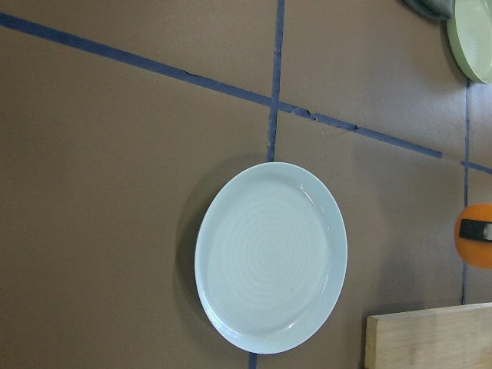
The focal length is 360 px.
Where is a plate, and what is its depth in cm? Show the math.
Location: (270, 253)
Endpoints: (270, 163), (270, 353)
Apparent size = 353 − 163 = 190 px
True size ≈ 18.8 cm
Depth = focal length × true size ÷ apparent size = 360 × 18.8 ÷ 190 = 35.6 cm
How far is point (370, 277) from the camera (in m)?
0.459
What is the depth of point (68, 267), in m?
0.277
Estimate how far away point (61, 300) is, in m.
0.273
